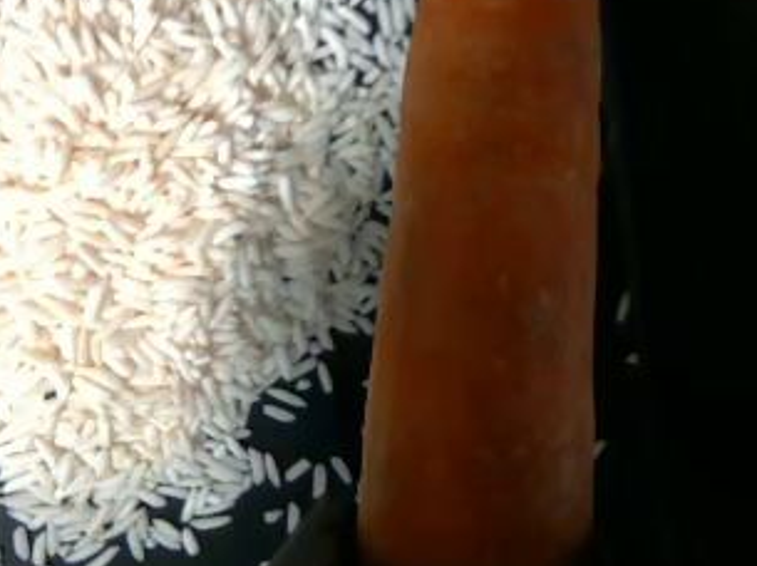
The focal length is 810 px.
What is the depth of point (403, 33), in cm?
13.4
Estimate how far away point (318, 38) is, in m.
0.13
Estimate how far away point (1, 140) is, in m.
0.12
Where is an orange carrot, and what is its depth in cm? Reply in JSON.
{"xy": [477, 487], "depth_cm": 7.9}
